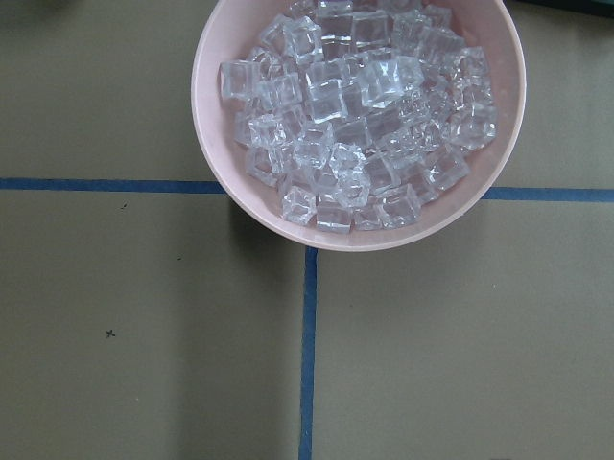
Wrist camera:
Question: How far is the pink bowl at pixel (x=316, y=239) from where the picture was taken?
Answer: 28.3 centimeters.

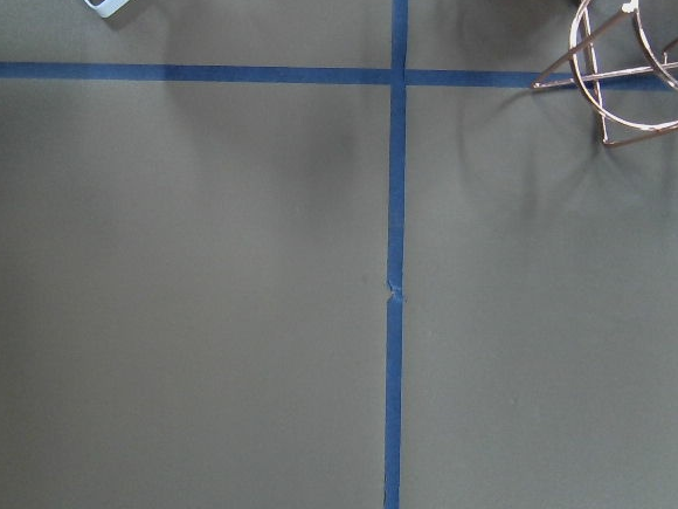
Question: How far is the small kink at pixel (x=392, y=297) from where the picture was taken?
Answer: 34.7 centimeters.

